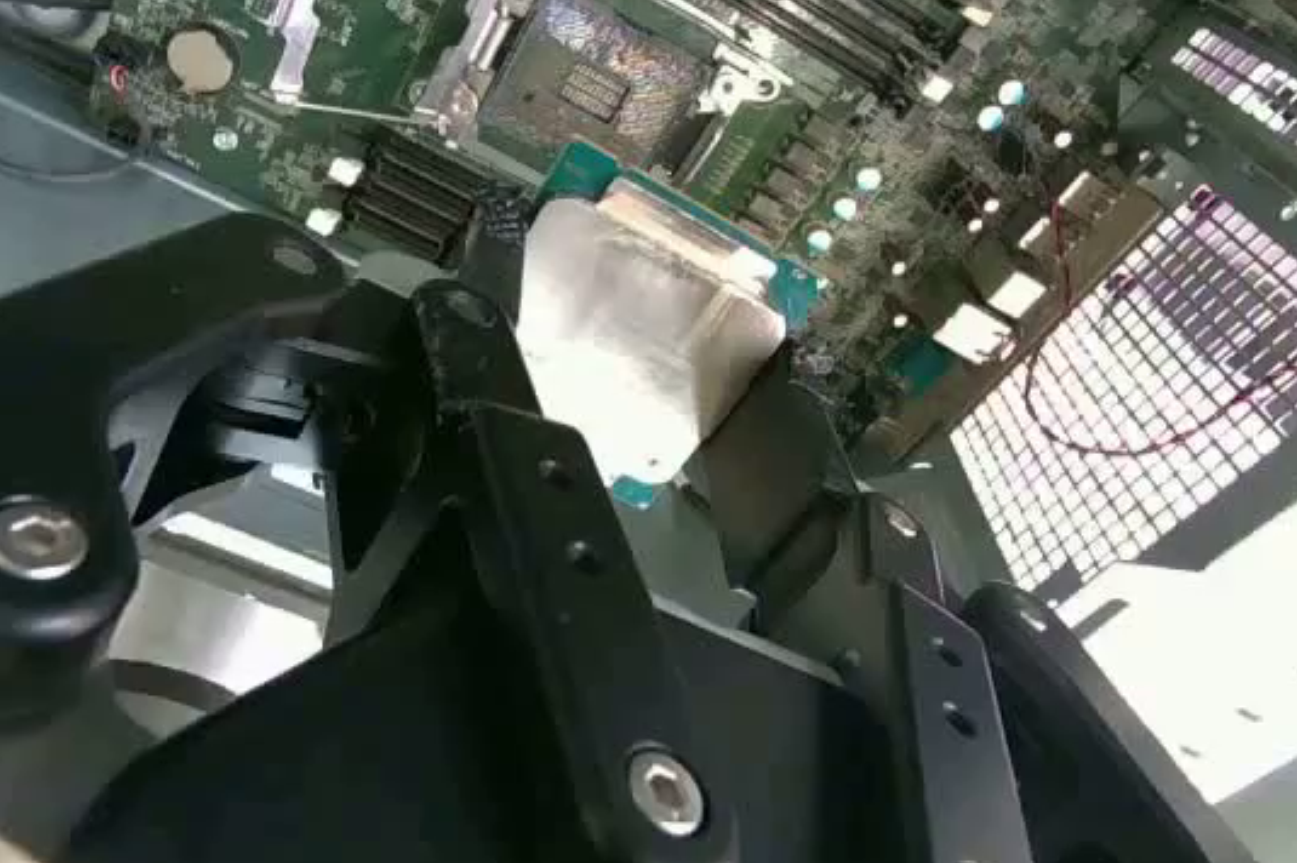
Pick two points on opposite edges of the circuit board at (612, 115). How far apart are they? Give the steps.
Physical size ≈ 32.9 cm
Edges: (100, 115), (1116, 115)
Size in pixels = 1116 - 100 = 1016 px
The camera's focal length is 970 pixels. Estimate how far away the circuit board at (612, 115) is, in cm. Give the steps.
Depth = focal length · physical size / size in pixels = 970 · 32.9 / 1016 = 31.4 cm
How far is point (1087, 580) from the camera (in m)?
0.246
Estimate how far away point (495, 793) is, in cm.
6.4
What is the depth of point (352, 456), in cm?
10.6
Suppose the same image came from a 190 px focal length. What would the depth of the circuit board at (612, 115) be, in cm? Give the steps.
Depth = focal length · physical size / size in pixels = 190 · 32.9 / 1016 = 6.2 cm
